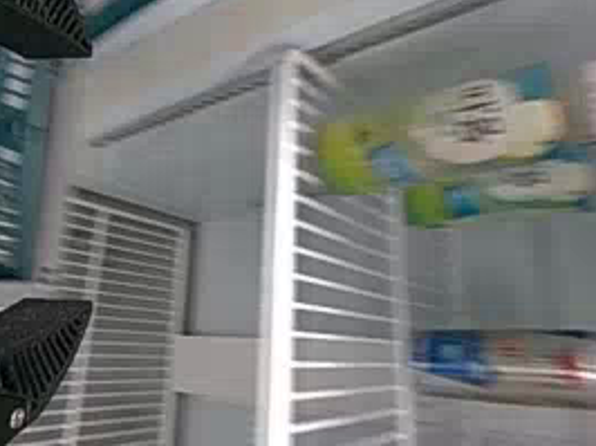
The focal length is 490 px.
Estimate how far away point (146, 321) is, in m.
0.75
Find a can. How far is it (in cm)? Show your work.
Location: (505, 366)
Edge pixels: (508, 330), (508, 402)
Size in the image = 402 - 330 = 72 px
Real size ≈ 5.0 cm
Depth = focal length · real size / size in the image = 490 · 5.0 / 72 = 34.0 cm
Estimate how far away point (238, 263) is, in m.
0.76
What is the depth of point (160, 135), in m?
0.50
